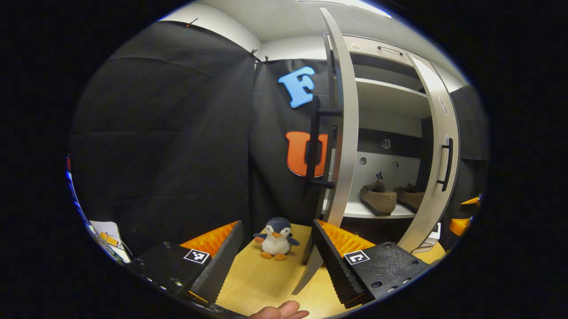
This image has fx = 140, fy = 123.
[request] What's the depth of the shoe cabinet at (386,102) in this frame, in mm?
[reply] 427 millimetres
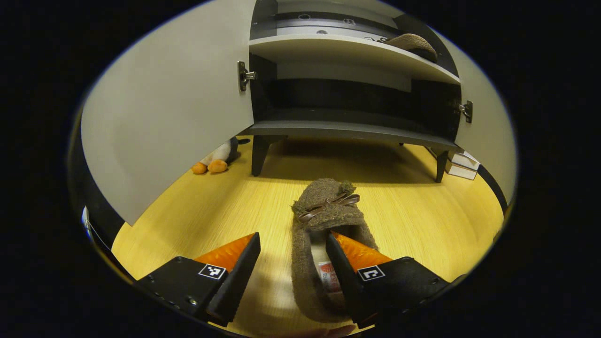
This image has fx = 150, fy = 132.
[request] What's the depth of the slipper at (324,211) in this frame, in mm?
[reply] 141 millimetres
